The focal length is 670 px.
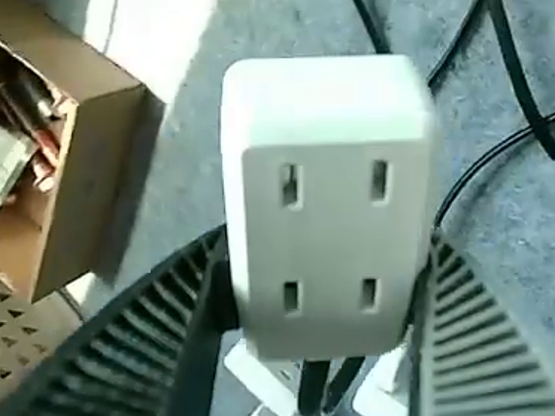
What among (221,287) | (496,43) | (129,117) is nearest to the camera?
(221,287)

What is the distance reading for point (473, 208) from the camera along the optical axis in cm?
29.9

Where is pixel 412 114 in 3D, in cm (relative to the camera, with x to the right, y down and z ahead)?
(2.0, -1.4, 9.8)

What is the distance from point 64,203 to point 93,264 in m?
0.085

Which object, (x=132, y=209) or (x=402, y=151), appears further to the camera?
(x=132, y=209)

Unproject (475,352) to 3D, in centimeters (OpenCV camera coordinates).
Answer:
(2.7, 2.0, 9.4)

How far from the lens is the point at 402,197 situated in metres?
0.103

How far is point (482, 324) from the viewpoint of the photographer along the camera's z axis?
99 mm

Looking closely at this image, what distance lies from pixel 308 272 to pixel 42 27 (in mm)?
349

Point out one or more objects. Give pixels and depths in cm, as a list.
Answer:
- white outlet block (327, 206): 10.4 cm

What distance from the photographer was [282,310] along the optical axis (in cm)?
11.8

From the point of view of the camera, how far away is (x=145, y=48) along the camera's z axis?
0.382m

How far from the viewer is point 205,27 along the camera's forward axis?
13.88 inches

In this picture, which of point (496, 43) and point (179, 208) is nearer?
point (496, 43)

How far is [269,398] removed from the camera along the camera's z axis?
14.55 inches

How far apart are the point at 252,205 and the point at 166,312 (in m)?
0.021

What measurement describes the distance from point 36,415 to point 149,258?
0.357 meters

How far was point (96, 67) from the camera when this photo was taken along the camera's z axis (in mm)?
386
